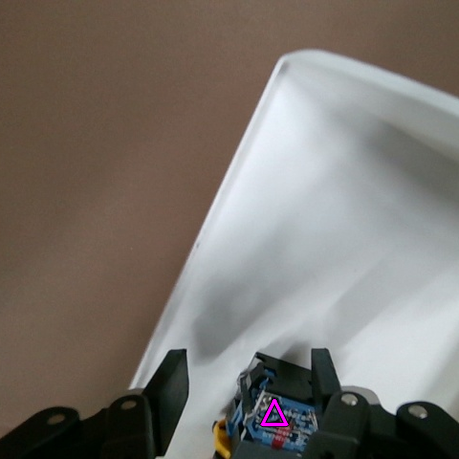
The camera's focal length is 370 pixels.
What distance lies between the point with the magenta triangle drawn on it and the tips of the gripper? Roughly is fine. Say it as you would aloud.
twenty-two millimetres
